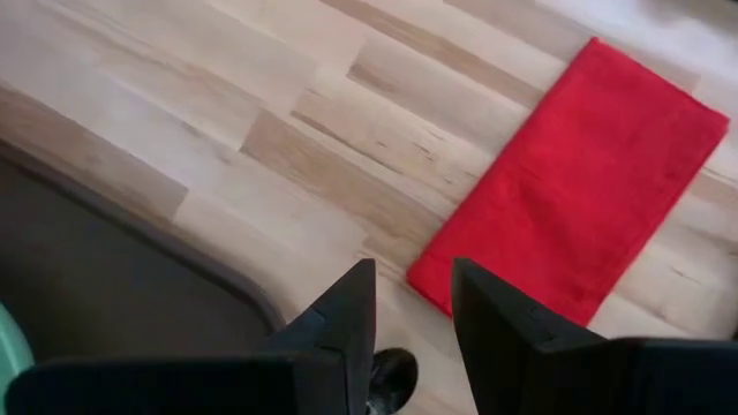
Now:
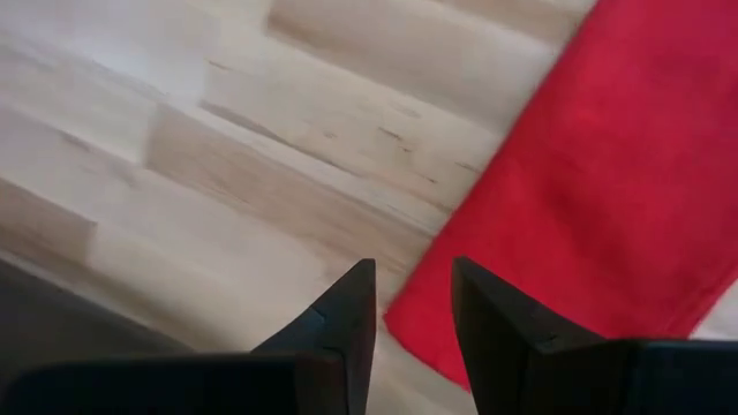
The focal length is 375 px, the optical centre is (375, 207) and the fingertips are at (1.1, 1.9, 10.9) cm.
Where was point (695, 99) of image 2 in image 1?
[613, 146]
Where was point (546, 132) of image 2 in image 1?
[523, 157]
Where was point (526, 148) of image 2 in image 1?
[510, 166]
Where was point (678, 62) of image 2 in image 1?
[602, 125]
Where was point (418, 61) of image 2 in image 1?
[445, 106]
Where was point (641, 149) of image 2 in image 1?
[580, 173]
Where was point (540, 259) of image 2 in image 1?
[515, 239]
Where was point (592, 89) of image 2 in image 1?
[551, 135]
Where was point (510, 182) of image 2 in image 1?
[498, 187]
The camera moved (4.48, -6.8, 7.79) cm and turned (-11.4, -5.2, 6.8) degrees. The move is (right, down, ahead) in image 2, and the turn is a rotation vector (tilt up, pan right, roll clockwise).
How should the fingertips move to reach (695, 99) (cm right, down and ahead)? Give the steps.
Same point in image 1: (613, 146)
Lens distortion: small
With the camera's turn undone = (613, 146) rotated by (11.4, 5.2, -6.8) degrees = (667, 24)
Disparity in y = 24 − 99 = -75 px
Pixels from centre = 24 − 207 = -183 px
Depth = (focal length × move down − pixels from centre × move ahead) ÷ disparity = (375 × (-6.8) − (-183) × 7.79) ÷ (-75) = (-2550 − (-1425.57)) ÷ (-75) = -1124.43 ÷ (-75) = 15.0 cm
Right of the camera ≈ 13.0 cm
Down from the camera ≈ -4.3 cm
From the fingertips = (right, down, depth) − fingertips = (13.0, -4.3, 15.0) − (1.1, 1.9, 10.9) = (11.9, -6.2, 4.1) cm
Would closing now pinch that exact spot? no
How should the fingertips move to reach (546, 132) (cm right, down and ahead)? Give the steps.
Same point in image 1: (523, 157)
Lens distortion: small
With the camera's turn undone = (523, 157) rotated by (11.4, 5.2, -6.8) degrees = (561, 53)
Disparity in y = 53 − 132 = -79 px
Pixels from centre = 53 − 207 = -154 px
Depth = (focal length × move down − pixels from centre × move ahead) ÷ disparity = (375 × (-6.8) − (-154) × 7.79) ÷ (-79) = (-2550 − (-1199.66)) ÷ (-79) = -1350.34 ÷ (-79) = 17.1 cm
Right of the camera = (x − centre x) × depth ÷ focal length = (546 − 375) × 17.1 ÷ 375 = 7.8 cm
Down from the camera = (y − centre y) × depth ÷ focal length = (132 − 207) × 17.1 ÷ 375 = -3.4 cm
From the fingertips = (right, down, depth) − fingertips = (7.8, -3.4, 17.1) − (1.1, 1.9, 10.9) = (6.7, -5.3, 6.2) cm
Would closing now pinch that exact spot? no
